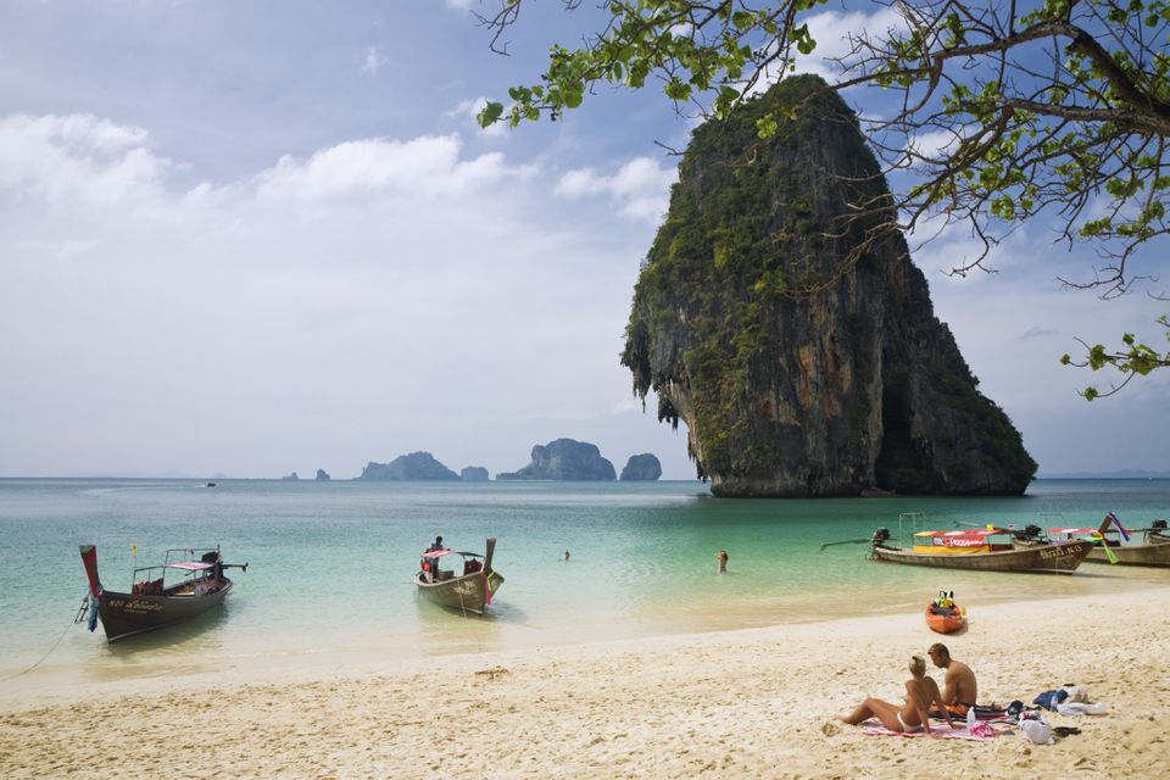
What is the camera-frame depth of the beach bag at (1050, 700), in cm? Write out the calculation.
Opposite edges: (1033, 699), (1066, 699)
Actual span parallel to the image plane ≈ 27.5 cm
Apparent span = 1066 - 1033 = 33 px
Focal length ≈ 690 px
Distance = focal length * actual span / apparent span = 690 * 27.5 / 33 = 575.0 cm
